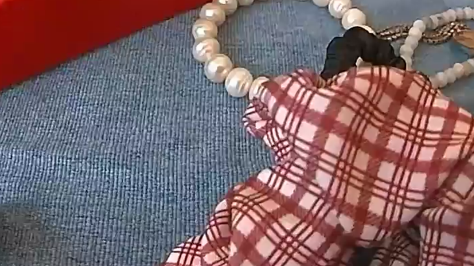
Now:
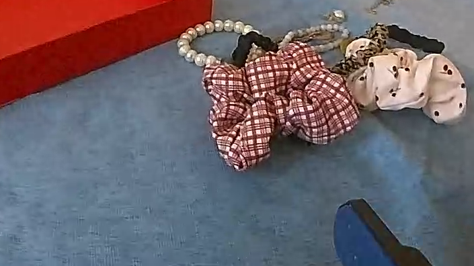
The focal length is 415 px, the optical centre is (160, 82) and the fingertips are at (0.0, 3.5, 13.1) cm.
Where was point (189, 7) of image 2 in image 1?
out of view
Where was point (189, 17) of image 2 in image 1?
out of view
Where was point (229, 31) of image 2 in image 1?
[302, 1]
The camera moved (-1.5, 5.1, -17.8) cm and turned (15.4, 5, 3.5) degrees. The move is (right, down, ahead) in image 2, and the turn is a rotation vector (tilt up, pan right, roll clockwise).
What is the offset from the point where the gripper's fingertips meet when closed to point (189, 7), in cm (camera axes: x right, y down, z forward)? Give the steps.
Same point in image 1: out of view, so can't triangulate
Depth ≈ 33.3 cm
Right of the camera = (x - centre x) · depth / focal length = (189 - 160) · 33.3 / 415 = 2.3 cm
Down from the camera = (y - centre y) · depth / focal length = (7 - 82) · 33.3 / 415 = -6.0 cm
Offset = (right, down, depth) - fingertips = (2.3, -6.0, 33.3) - (0.0, 3.5, 13.1) = (2.3, -9.5, 20.2) cm
If I closed now, would that point be between the fingertips? no
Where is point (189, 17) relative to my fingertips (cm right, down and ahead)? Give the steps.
Same point in image 1: out of view, so can't triangulate
Depth ≈ 33.8 cm
Right of the camera = (x - centre x) · depth / focal length = (189 - 160) · 33.8 / 415 = 2.4 cm
Down from the camera = (y - centre y) · depth / focal length = (17 - 82) · 33.8 / 415 = -5.3 cm
Offset = (right, down, depth) - fingertips = (2.4, -5.3, 33.8) - (0.0, 3.5, 13.1) = (2.4, -8.8, 20.7) cm
If I closed now, would that point be between the fingertips? no
